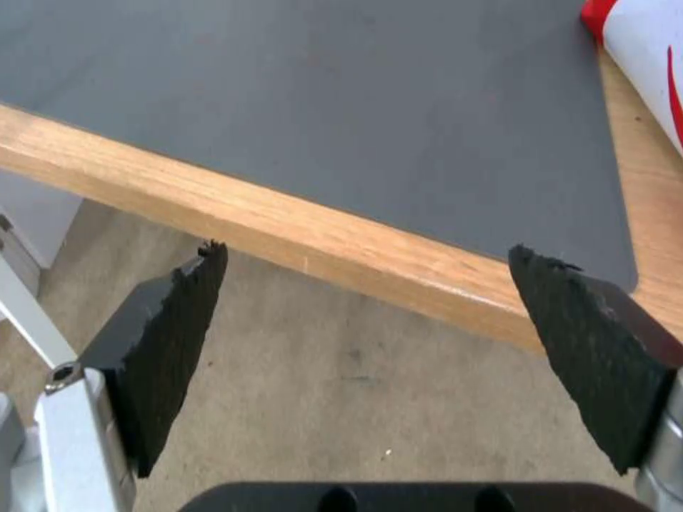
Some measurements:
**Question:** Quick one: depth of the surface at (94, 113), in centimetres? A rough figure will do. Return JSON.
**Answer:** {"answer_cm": 31}

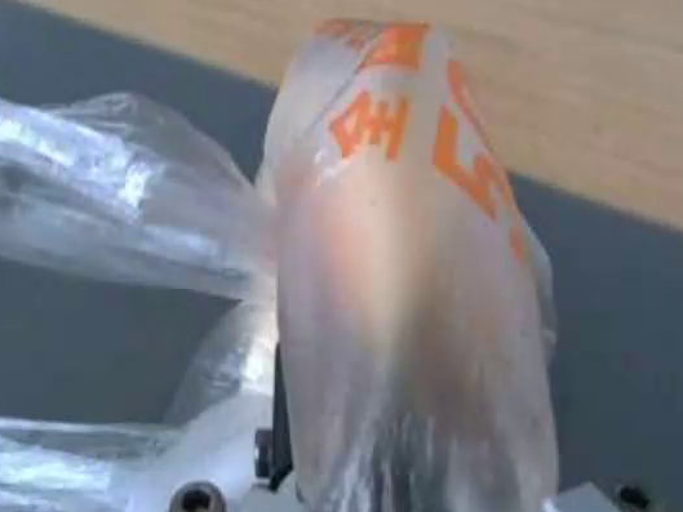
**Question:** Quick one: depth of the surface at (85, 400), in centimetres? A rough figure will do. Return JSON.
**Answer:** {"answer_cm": 17}

